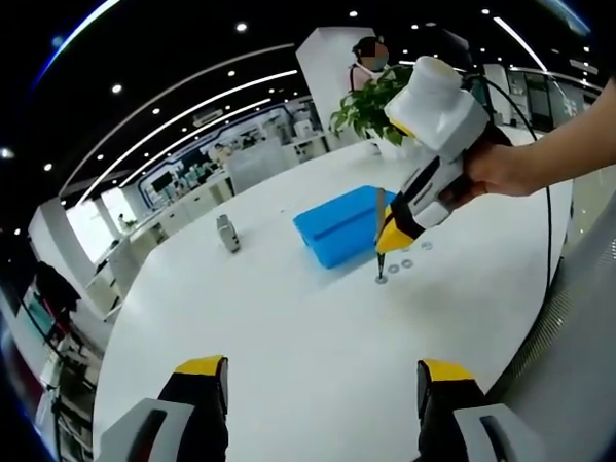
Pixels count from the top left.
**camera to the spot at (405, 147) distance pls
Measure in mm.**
677 mm

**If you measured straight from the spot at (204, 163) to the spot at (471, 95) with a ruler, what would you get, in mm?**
5436 mm

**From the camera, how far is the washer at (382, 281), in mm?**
269 mm

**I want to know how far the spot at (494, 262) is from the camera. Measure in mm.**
210 mm

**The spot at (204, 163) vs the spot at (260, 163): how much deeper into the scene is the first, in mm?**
2938 mm

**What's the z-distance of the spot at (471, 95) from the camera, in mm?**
107 mm

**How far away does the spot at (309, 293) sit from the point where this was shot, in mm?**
300 mm

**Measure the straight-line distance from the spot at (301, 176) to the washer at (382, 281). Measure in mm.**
696 mm

